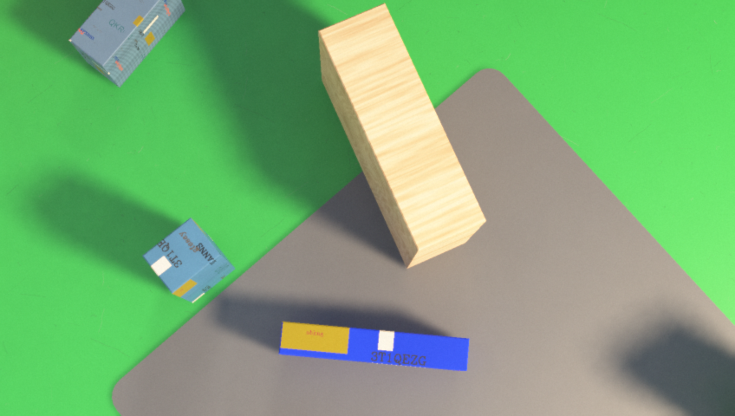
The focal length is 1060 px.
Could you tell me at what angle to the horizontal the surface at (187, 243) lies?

0°

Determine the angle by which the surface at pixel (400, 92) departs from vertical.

90°

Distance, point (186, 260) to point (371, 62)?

0.183 metres

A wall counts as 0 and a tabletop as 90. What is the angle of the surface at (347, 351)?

90°

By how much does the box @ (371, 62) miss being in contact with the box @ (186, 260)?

0.121 metres

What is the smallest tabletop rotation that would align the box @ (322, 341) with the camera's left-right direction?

5°

